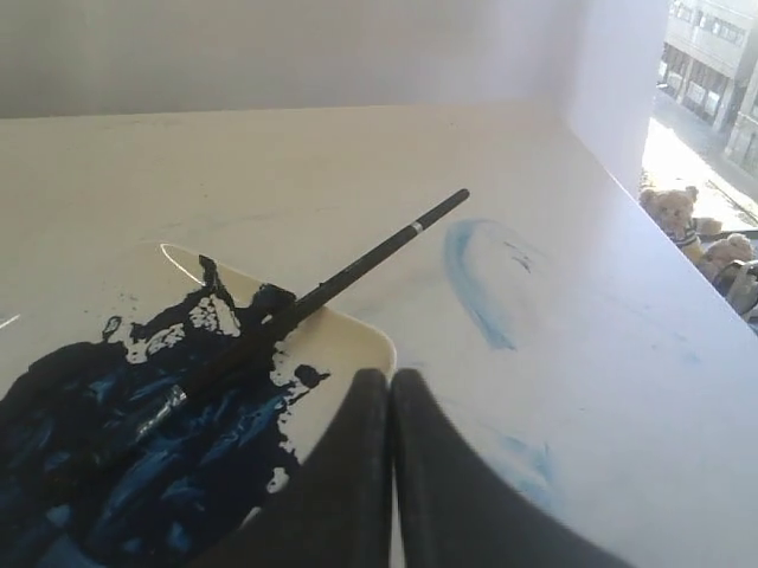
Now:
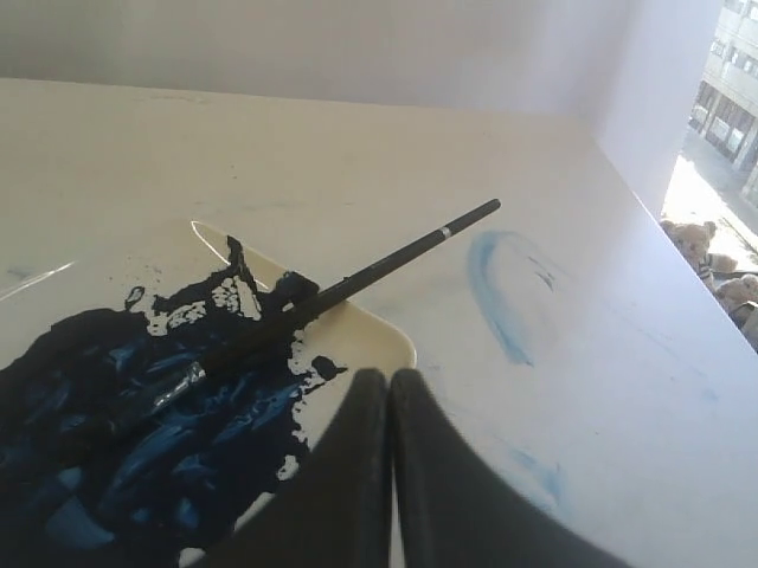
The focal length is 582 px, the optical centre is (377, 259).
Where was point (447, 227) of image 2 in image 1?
[418, 222]
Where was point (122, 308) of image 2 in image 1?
[100, 339]
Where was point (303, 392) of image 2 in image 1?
[288, 402]
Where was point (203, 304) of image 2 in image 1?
[181, 327]
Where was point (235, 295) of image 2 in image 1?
[212, 314]
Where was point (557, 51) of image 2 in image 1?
[515, 34]
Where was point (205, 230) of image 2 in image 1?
[176, 251]
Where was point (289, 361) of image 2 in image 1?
[271, 373]
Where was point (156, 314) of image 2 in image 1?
[135, 341]
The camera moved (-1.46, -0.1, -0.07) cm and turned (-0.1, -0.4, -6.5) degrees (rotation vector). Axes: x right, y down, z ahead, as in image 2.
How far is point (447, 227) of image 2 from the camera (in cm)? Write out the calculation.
Same point in image 1: (418, 222)
Lens distortion: small
Corrected for the turn = (418, 222) rotated by (0.1, 0.4, 6.5) degrees = (426, 226)
Parallax in x = 426 - 447 = -21 px
Pixels from centre = 426 - 377 = 49 px
Depth = (focal length * move right - pixels from centre * move ahead) / parallax = (582 * (-1.46) - 49 * (-0.07)) / (-21) = (-849.72 - (-3.43)) / (-21) = -846.29 / (-21) = 40.3 cm
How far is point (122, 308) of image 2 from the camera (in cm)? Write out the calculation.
Same point in image 1: (100, 339)
Lens distortion: small
Corrected for the turn = (100, 339) rotated by (0.1, 0.4, 6.5) degrees = (98, 306)
Parallax in x = 98 - 122 = -24 px
Pixels from centre = 98 - 377 = -279 px
Depth = (focal length * move right - pixels from centre * move ahead) / parallax = (582 * (-1.46) - (-279) * (-0.07)) / (-24) = (-849.72 - 19.53) / (-24) = -869.25 / (-24) = 36.2 cm
